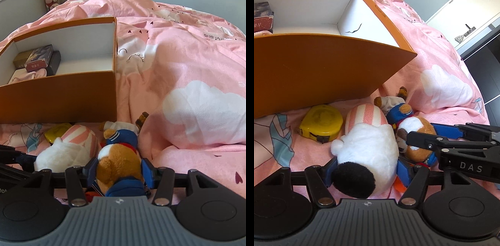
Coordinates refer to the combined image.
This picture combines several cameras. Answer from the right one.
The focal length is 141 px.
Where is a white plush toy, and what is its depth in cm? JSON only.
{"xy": [369, 151], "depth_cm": 12.4}
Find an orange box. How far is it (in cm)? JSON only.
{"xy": [301, 74], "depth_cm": 11.0}
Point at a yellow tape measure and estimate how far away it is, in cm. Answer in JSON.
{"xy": [321, 123], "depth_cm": 17.2}
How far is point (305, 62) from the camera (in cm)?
9.8
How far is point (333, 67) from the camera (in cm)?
12.5
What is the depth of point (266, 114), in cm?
14.0
